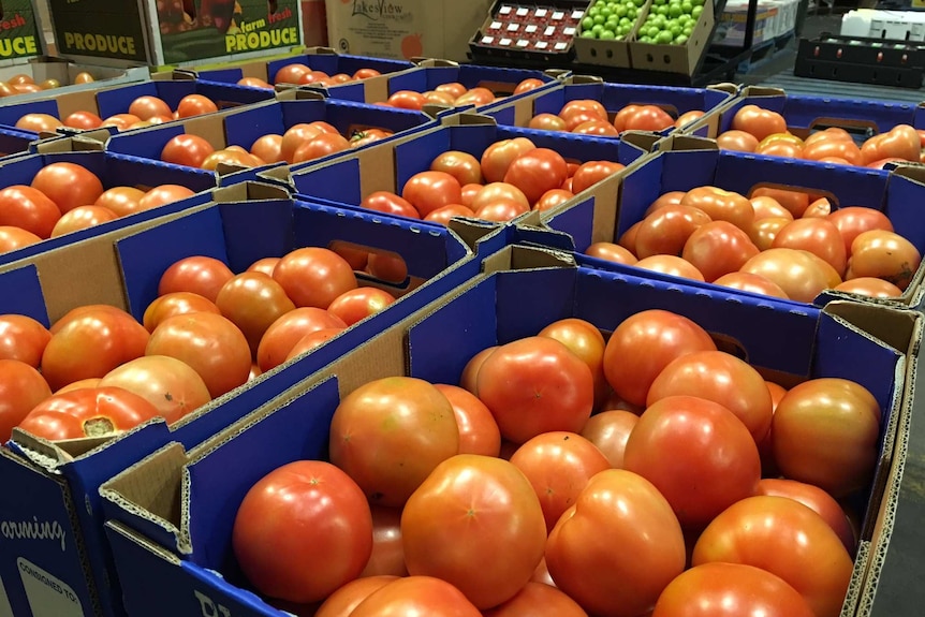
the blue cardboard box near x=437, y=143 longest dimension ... 0.36 metres
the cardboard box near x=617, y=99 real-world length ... 0.32 metres
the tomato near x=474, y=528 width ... 0.09 metres
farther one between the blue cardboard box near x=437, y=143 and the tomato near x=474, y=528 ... The blue cardboard box
